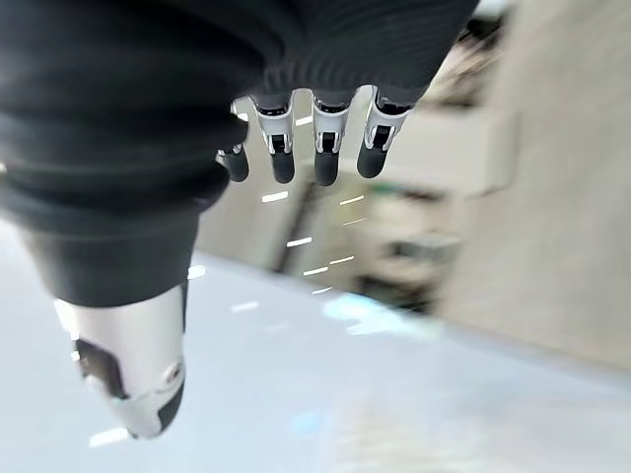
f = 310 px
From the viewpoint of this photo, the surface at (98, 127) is 2in away.
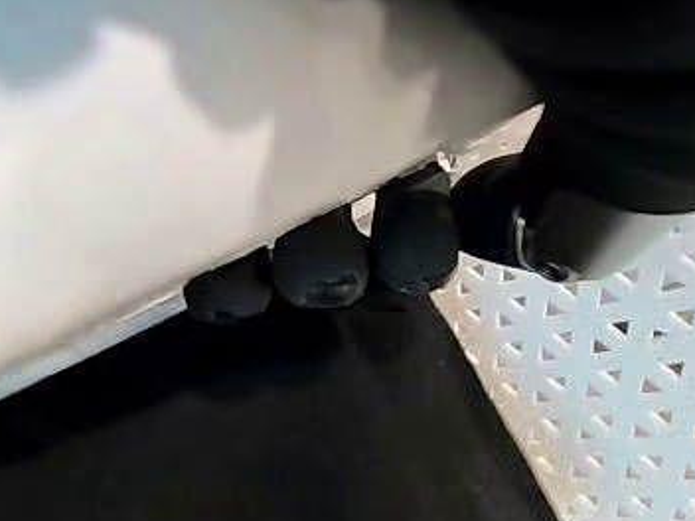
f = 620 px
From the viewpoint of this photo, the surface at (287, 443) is 6in away.
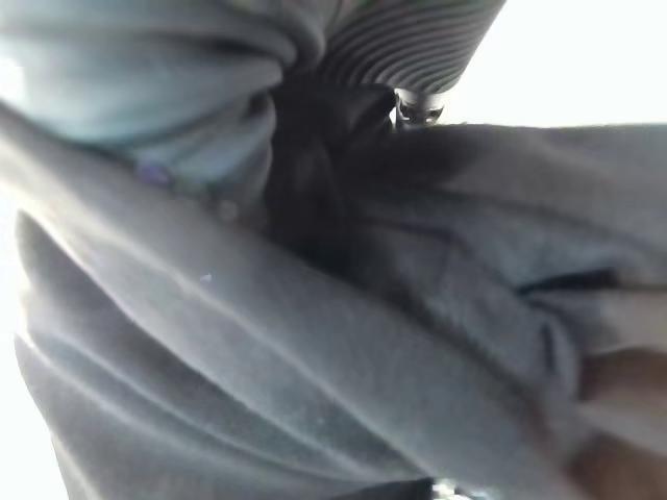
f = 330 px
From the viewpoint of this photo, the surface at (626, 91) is 6in away.
